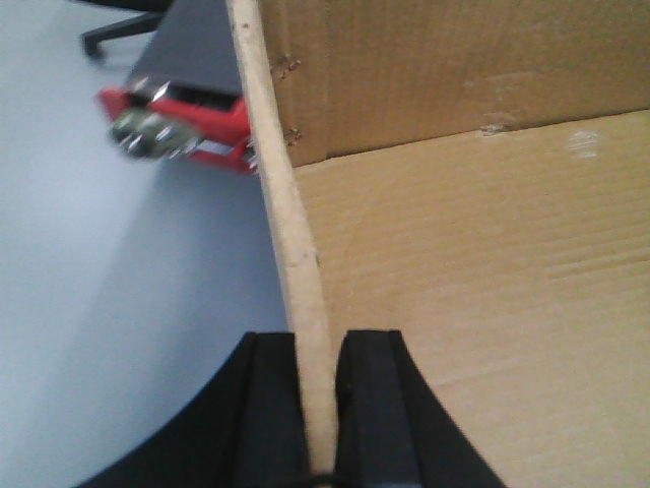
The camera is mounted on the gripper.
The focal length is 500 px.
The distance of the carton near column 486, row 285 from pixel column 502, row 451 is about 8.9 cm.
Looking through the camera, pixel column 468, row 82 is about 30.6 cm away.
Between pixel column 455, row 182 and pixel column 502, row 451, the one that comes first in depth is pixel column 502, row 451.
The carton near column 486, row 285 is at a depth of 29.5 cm.
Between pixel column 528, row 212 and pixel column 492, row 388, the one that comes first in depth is pixel column 492, row 388.
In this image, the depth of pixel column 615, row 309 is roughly 29.3 cm.
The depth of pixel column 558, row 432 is 25.9 cm.
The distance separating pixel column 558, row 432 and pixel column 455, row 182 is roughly 15.4 cm.
